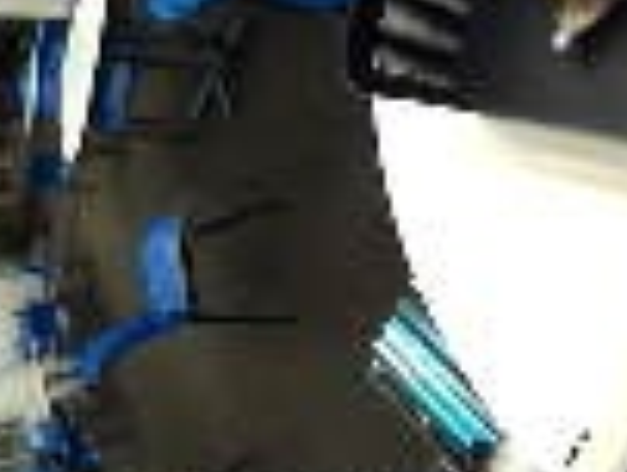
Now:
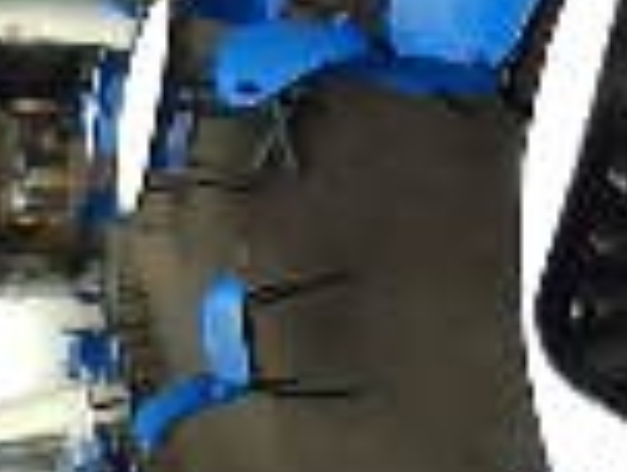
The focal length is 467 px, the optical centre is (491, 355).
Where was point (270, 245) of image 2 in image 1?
[204, 187]
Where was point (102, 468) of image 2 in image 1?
[59, 445]
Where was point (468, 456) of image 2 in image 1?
hidden
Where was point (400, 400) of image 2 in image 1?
[333, 320]
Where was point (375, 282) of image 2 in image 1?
[305, 209]
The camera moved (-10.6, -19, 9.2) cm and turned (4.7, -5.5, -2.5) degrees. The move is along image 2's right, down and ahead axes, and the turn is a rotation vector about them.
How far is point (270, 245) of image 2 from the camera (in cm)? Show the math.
Match in image 1: (204, 187)
Lens distortion: too large to triangulate
Depth ≈ 242.7 cm
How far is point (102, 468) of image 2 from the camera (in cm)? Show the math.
Match in image 1: (59, 445)
Lens distortion: too large to triangulate
Depth ≈ 499.4 cm
